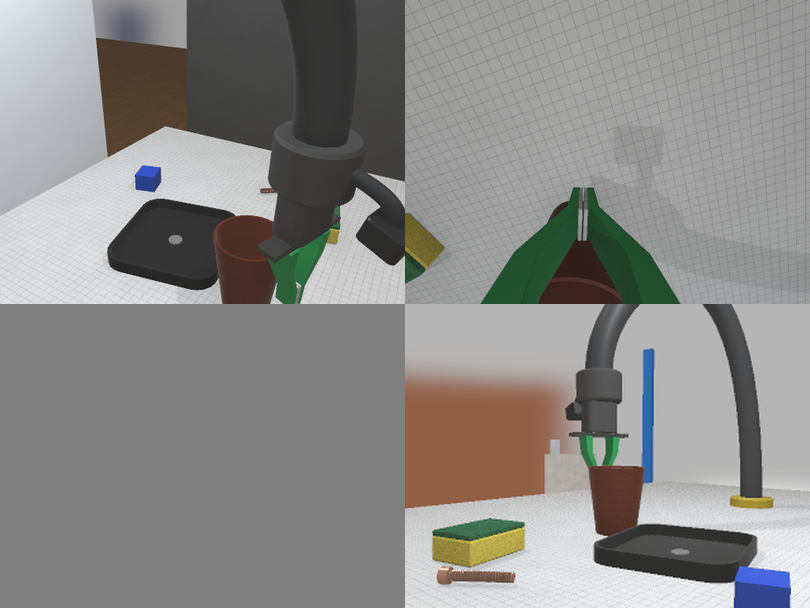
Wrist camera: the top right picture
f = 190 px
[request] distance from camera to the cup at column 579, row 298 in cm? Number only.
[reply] 17
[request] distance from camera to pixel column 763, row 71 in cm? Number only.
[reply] 18
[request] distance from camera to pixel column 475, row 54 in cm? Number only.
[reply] 14
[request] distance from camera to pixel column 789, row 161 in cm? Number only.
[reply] 21
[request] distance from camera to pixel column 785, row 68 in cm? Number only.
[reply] 18
